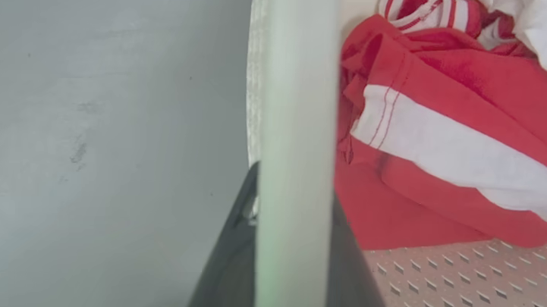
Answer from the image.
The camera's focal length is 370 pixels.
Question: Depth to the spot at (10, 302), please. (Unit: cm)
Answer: 34.0

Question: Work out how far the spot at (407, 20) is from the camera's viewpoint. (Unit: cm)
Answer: 23.9

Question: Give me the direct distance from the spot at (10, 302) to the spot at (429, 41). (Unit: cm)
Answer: 40.7

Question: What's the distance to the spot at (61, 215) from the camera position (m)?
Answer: 0.322

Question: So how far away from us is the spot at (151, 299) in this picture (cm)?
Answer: 35.8

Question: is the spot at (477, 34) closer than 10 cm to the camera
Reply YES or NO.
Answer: NO

